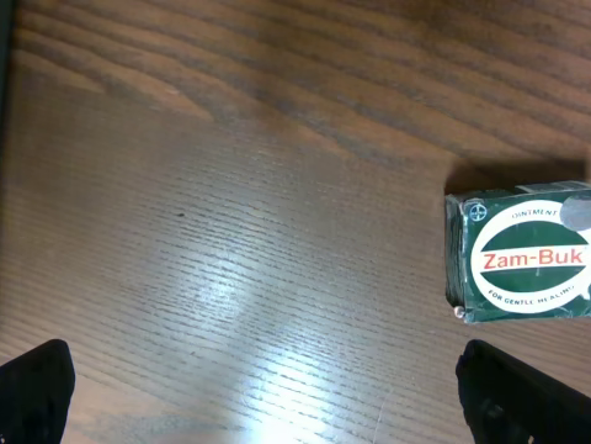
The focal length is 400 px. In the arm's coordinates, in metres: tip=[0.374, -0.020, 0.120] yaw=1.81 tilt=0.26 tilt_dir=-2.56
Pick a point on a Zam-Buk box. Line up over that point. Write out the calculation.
Zam-Buk box: pixel (530, 255)
Going straight down, the gripper lands at: (280, 236)
Error right in the picture ≈ 0.117 m
Error up in the picture ≈ 0.000 m
Picture right, in the arm's axes = (cos(yaw), sin(yaw)) = (cos(1.81), sin(1.81)) = (-0.237, 0.972)
Picture up, in the arm's axes = (-sin(yaw), cos(yaw)) = (-0.972, -0.237)
Move = error right * picture right + error up * picture up = 0.117 * (-0.237, 0.972) + 0.000 * (-0.972, -0.237) = (-0.028, 0.114) m
Target = tip + move = (0.374, -0.020) + (-0.028, 0.114) = (0.346, 0.094) m
Distance to move = sqrt((-0.028)^2 + 0.114^2) = 0.117 m
Lined up already (within 0.02 m)? 0.117 >= 0.02, so no
